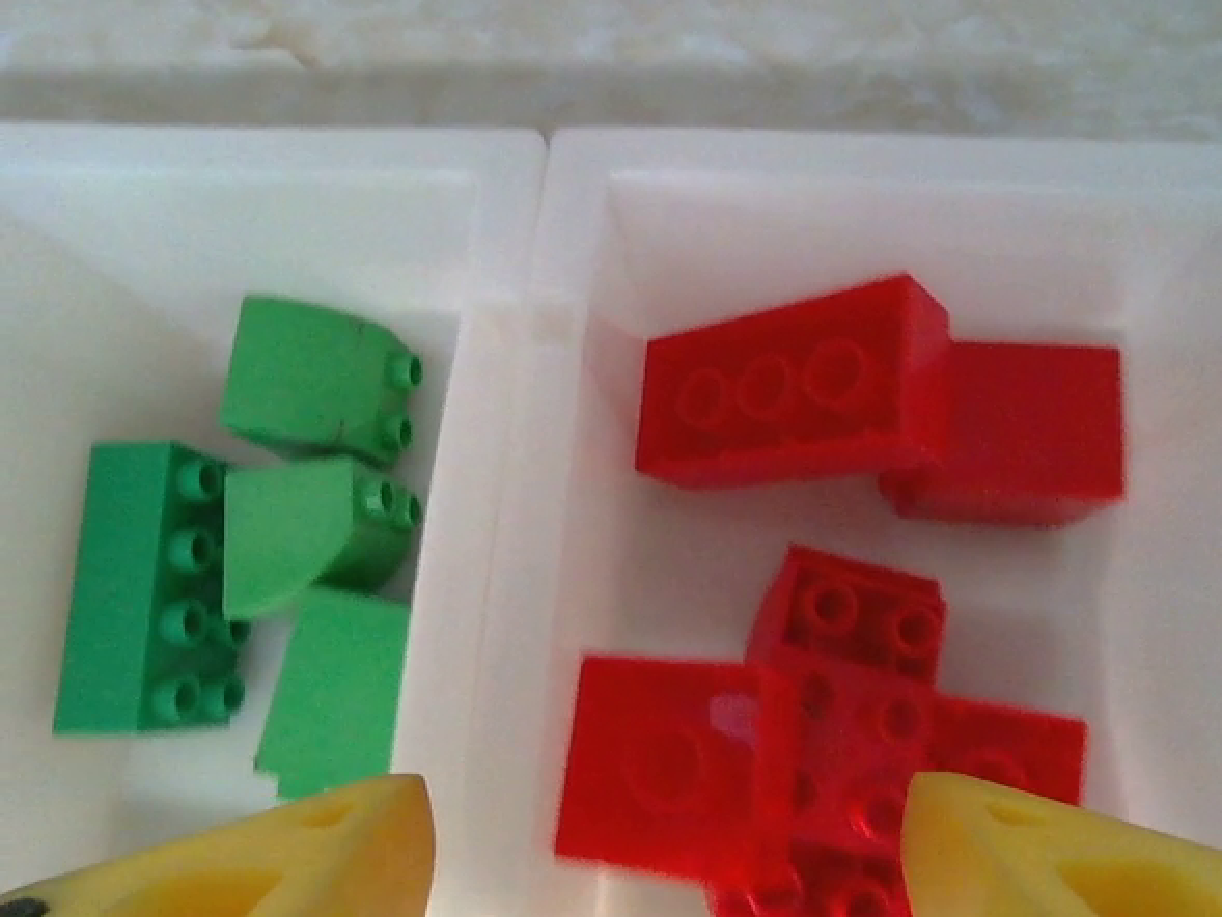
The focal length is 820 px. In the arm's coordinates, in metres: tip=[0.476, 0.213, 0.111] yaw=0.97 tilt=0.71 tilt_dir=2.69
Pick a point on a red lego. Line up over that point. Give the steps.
Red lego: pixel (1034, 457)
Spot straight below the gripper: (691, 793)
Gap right in the picture ≈ 0.064 m
Gap up in the picture ≈ 0.060 m
Picture right, in the arm's axes = (cos(yaw), sin(yaw)) = (cos(0.97), sin(0.97)) = (0.565, 0.825)
Picture up, in the arm's axes = (-sin(yaw), cos(yaw)) = (-0.825, 0.565)
Move = gap right * picture right + gap up * picture up = 0.064 * (0.565, 0.825) + 0.060 * (-0.825, 0.565) = (-0.013, 0.087) m
New position = tip + move = (0.476, 0.213) + (-0.013, 0.087) = (0.463, 0.300) m
Distance to move = sqrt((-0.013)^2 + 0.087^2) = 0.088 m
Lined up to begin with (within 0.02 m)? 0.088 >= 0.02, so no
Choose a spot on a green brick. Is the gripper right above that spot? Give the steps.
Green brick: pixel (150, 642)
Spot straight below the gripper: (691, 793)
Gap right in the picture ≈ -0.116 m
Gap up in the picture ≈ 0.026 m
Picture right, in the arm's axes = (cos(yaw), sin(yaw)) = (cos(0.97), sin(0.97)) = (0.565, 0.825)
Picture up, in the arm's axes = (-sin(yaw), cos(yaw)) = (-0.825, 0.565)
Move = gap right * picture right + gap up * picture up = -0.116 * (0.565, 0.825) + 0.026 * (-0.825, 0.565) = (-0.087, -0.081) m
New position = tip + move = (0.476, 0.213) + (-0.087, -0.081) = (0.389, 0.132) m
Distance to move = sqrt((-0.087)^2 + (-0.081)^2) = 0.119 m
Lined up (within 0.02 m)? 0.119 >= 0.02, so no
